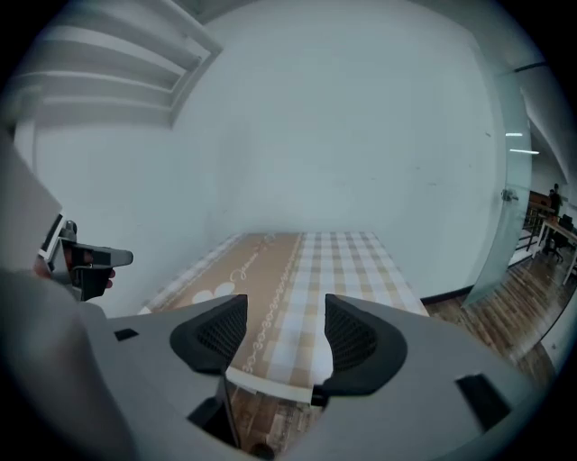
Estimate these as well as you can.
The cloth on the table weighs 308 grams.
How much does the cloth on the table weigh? 308 grams
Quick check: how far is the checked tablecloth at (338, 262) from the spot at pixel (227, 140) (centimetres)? Approx. 85.0 cm
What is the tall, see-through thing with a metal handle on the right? A glass door
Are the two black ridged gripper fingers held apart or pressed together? They are held apart, with a gap between them.
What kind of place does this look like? It looks like an indoor room with plain white walls and a wood-look floor, with an office-like area to the right.
